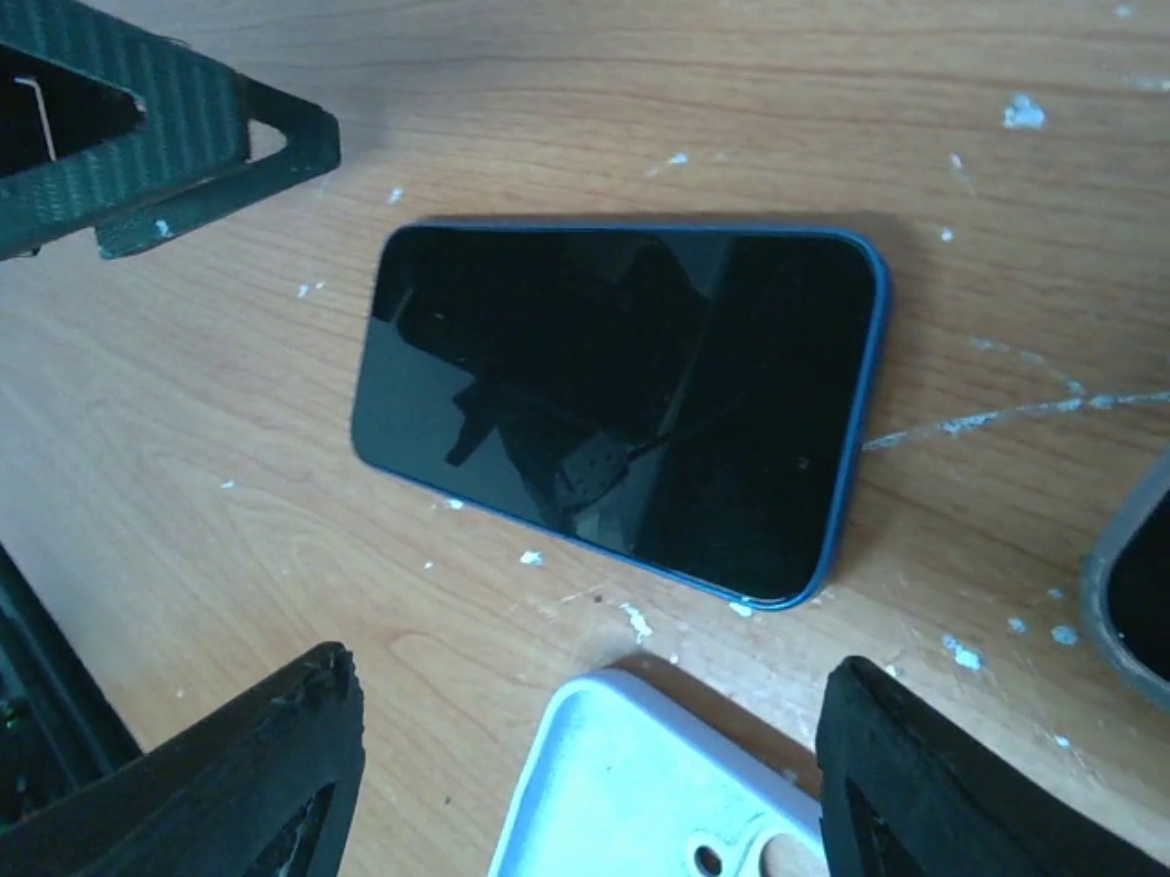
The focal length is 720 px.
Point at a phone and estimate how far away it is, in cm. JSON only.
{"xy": [640, 391], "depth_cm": 15.2}
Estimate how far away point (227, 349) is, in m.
0.278
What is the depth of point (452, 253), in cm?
19.1
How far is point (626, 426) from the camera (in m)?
0.154
